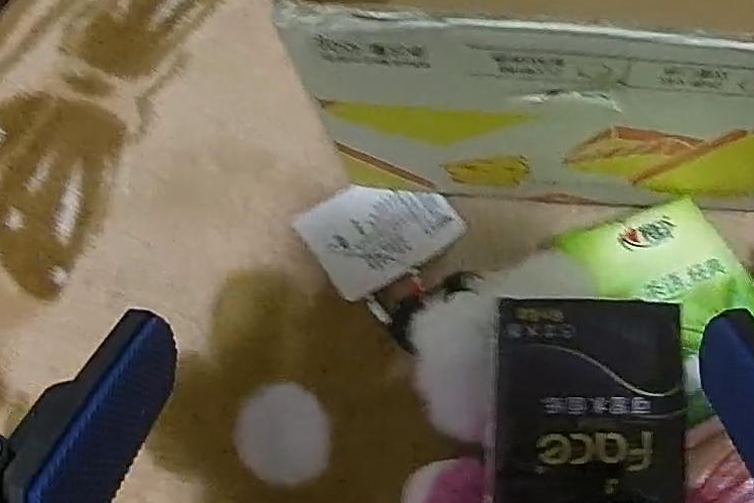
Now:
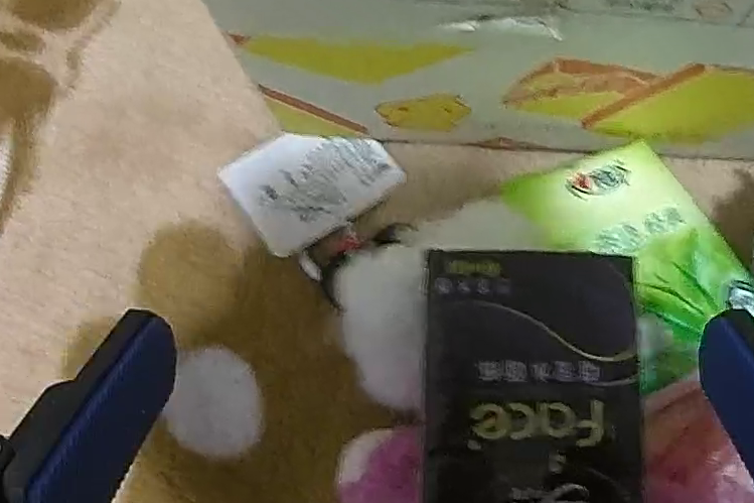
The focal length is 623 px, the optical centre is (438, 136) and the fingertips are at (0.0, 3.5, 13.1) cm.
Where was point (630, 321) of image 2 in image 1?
[677, 361]
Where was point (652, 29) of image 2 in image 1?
[700, 102]
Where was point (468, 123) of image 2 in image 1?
[528, 180]
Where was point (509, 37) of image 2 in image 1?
[573, 108]
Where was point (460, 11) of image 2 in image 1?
[532, 86]
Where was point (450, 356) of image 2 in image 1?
[519, 392]
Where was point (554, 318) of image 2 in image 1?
[610, 358]
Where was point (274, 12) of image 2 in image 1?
[361, 82]
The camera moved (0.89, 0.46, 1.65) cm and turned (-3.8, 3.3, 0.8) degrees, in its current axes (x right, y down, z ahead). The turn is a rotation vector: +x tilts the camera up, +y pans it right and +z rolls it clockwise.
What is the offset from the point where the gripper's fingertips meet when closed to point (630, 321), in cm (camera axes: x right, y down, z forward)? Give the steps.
Same point in image 1: (677, 361)
Lens distortion: too large to triangulate
Estimated depth ≈ 12.2 cm
Right of the camera ≈ 4.0 cm
Down from the camera ≈ 3.9 cm
Offset = (right, down, depth) - fingertips = (4.0, 3.9, 12.2) - (0.0, 3.5, 13.1) = (4.0, 0.4, -0.9) cm
Would closing now pinch that exact spot? maybe
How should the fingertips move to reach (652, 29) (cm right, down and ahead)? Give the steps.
Same point in image 1: (700, 102)
Lens distortion: too large to triangulate
Estimated depth ≈ 12.9 cm
Right of the camera ≈ 4.7 cm
Down from the camera ≈ -2.3 cm
Offset = (right, down, depth) - fingertips = (4.7, -2.3, 12.9) - (0.0, 3.5, 13.1) = (4.7, -5.8, -0.2) cm
Would closing now pinch that exact spot? no
